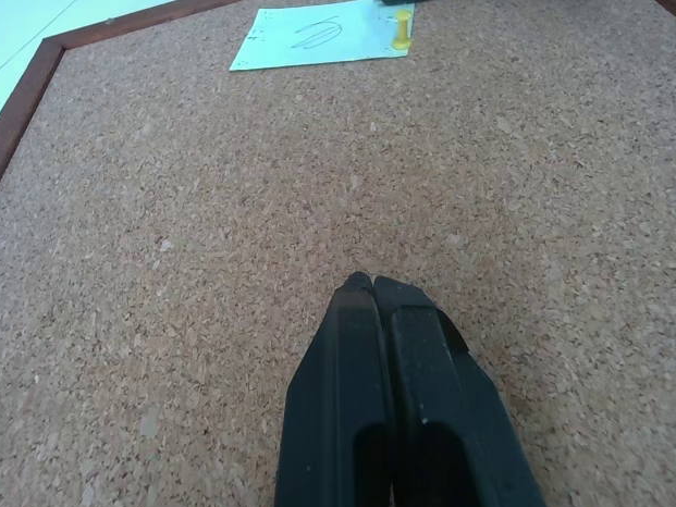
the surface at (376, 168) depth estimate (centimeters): 13.1
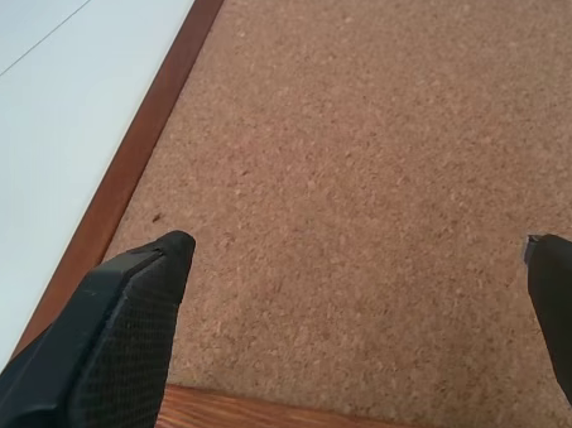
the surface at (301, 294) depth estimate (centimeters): 17.8
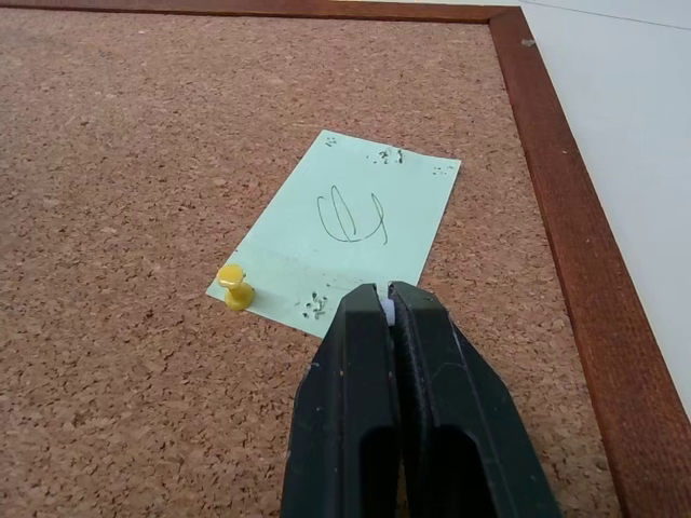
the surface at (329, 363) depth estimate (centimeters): 7.2
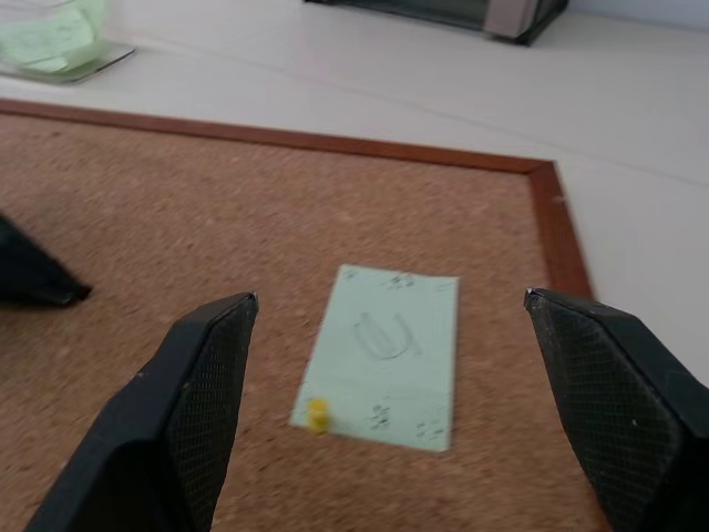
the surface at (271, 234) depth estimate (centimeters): 20.7
